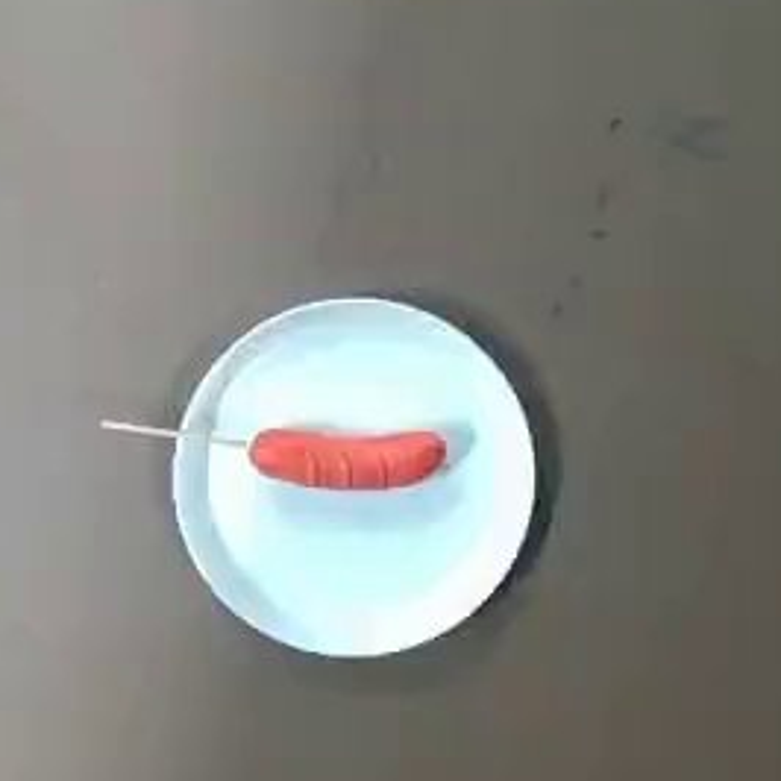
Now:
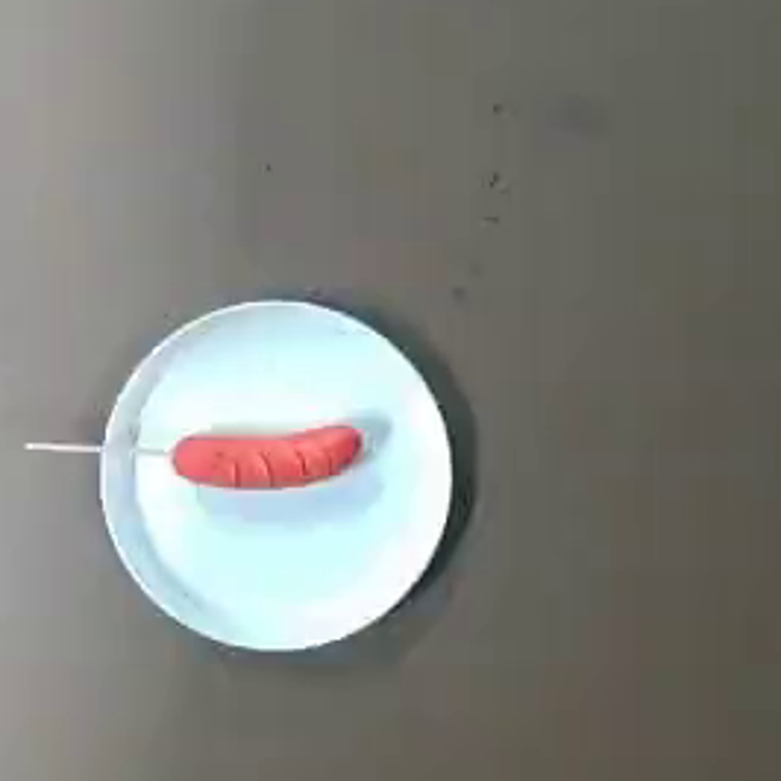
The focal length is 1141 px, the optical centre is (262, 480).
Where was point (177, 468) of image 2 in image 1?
[254, 461]
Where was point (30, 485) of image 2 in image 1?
[100, 472]
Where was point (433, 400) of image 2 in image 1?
[522, 414]
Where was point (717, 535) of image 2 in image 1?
out of view
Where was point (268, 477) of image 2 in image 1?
[347, 478]
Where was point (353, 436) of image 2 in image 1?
[437, 444]
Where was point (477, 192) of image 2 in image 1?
[586, 206]
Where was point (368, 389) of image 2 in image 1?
[456, 397]
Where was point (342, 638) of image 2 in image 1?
[409, 648]
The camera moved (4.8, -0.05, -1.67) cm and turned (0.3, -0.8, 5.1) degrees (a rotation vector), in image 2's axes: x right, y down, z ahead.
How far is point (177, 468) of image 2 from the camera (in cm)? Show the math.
Same point in image 1: (254, 461)
Lens distortion: small
With the camera's turn undone = (254, 461) rotated by (-0.3, 0.8, -5.1) degrees = (269, 467)
Parallax in x = 269 − 177 = 92 px
Pixels from centre = 269 − 262 = 7 px
Depth = (focal length × move right − pixels from centre × move ahead) / parallax = (1141 × 4.8 − 7 × (-1.67)) / 92 = (5476.8 − (-11.69)) / 92 = 5488.49 / 92 = 59.7 cm
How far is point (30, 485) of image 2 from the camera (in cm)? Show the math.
Same point in image 1: (100, 472)
Lens distortion: small
With the camera's turn undone = (100, 472) rotated by (-0.3, 0.8, -5.1) degrees = (116, 492)
Parallax in x = 116 − 30 = 86 px
Pixels from centre = 116 − 262 = -146 px
Depth = (focal length × move right − pixels from centre × move ahead) / parallax = (1141 × 4.8 − (-146) × (-1.67)) / 86 = (5476.8 − 243.82) / 86 = 5232.98 / 86 = 60.8 cm
